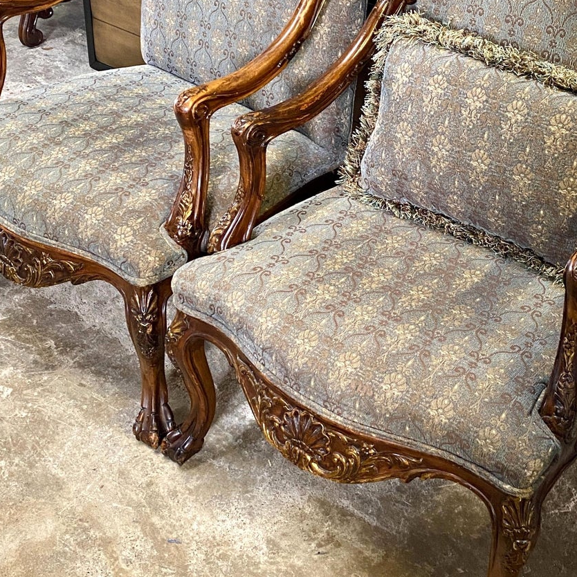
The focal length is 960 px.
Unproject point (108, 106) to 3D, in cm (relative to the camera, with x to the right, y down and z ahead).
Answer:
(-36, -36, 192)

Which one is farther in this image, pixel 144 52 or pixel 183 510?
pixel 144 52

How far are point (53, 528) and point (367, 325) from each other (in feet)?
2.16

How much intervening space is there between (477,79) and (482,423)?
0.54m

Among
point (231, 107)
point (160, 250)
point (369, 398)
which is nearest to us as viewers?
point (369, 398)

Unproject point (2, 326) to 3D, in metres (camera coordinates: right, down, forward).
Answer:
(-0.60, 0.08, 2.08)

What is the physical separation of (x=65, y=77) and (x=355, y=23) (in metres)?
1.59

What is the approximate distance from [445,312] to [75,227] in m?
0.67

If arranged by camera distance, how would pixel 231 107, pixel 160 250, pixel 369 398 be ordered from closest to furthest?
pixel 369 398, pixel 160 250, pixel 231 107

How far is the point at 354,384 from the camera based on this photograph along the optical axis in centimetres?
132

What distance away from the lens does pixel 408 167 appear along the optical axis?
156 cm

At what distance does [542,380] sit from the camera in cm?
129

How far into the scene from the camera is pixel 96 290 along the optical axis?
7.18 ft

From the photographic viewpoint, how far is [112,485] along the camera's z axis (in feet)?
5.66

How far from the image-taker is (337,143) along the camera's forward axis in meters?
1.82

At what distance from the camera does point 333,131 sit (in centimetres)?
181

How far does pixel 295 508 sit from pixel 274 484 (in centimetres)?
6

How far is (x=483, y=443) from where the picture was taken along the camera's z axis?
1241 millimetres

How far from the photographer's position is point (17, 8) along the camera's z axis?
6.35 feet

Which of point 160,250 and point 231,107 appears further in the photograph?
point 231,107

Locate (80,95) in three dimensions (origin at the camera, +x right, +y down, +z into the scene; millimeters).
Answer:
(-418, -388, 1948)

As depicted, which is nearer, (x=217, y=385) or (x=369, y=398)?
(x=369, y=398)

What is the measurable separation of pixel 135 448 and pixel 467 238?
2.35ft
